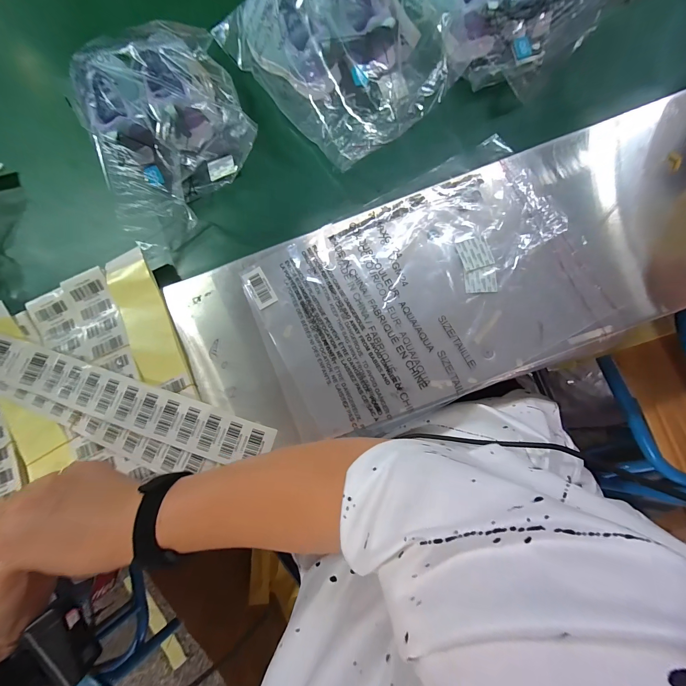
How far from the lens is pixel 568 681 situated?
8.5cm

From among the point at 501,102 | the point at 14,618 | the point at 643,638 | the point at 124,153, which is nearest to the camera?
the point at 643,638

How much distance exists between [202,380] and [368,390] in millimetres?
193

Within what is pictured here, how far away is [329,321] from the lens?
0.344 m

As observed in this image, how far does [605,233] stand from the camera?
332mm

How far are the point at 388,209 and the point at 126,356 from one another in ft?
1.179

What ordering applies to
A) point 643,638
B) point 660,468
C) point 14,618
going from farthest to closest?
1. point 660,468
2. point 14,618
3. point 643,638

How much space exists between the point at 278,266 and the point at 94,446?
11.57 inches

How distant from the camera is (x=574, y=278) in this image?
328 mm

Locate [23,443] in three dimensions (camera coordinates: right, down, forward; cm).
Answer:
(-36.9, 11.6, 34.0)

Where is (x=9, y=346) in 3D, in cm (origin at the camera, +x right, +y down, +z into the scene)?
(-40.7, 0.4, 35.9)

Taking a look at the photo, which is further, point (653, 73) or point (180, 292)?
point (653, 73)

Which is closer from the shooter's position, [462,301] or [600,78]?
[462,301]

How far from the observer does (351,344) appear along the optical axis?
338mm

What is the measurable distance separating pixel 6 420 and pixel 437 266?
540 millimetres

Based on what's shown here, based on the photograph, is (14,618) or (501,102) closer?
(14,618)

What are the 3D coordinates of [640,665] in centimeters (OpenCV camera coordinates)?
(8.3, 9.0, 8.2)

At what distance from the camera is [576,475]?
0.979 feet

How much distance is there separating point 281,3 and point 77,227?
1.453ft

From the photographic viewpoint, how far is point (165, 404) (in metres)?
0.330

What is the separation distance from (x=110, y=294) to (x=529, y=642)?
1.509ft

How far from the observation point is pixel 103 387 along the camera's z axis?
33.6 centimetres

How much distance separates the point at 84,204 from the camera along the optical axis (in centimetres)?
48.8
